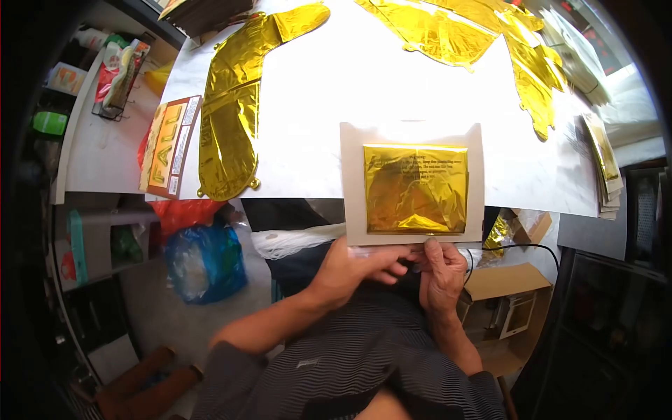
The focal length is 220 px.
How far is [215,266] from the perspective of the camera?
742 mm

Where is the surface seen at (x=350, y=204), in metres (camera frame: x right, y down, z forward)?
(0.009, -0.024, 0.278)

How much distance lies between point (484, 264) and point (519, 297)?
24.2 centimetres

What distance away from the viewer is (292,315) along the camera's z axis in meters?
0.28

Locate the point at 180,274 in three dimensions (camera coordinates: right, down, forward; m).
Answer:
(-0.752, 0.235, 0.769)

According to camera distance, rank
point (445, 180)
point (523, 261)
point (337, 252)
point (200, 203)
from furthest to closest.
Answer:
point (523, 261), point (200, 203), point (337, 252), point (445, 180)

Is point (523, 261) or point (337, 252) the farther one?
point (523, 261)

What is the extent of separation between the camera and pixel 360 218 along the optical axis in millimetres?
279

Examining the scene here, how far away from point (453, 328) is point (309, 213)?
380 mm

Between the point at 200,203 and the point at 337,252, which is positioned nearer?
the point at 337,252

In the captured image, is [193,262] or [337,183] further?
[193,262]

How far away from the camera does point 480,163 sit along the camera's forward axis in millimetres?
235

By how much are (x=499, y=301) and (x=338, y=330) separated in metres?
0.77

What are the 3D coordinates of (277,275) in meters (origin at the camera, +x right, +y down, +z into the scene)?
(-0.159, 0.128, 0.497)

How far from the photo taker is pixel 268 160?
0.29 m

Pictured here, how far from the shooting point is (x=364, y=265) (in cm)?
27.4

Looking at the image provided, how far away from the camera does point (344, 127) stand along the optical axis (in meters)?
0.26

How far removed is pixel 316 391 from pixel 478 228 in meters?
0.28

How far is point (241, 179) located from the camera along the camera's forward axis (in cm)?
28.3

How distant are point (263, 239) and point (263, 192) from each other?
18.8 cm

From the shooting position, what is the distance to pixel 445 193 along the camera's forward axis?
24.8 cm

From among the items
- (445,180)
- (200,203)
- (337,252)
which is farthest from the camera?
(200,203)

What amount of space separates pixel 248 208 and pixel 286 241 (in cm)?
12.4
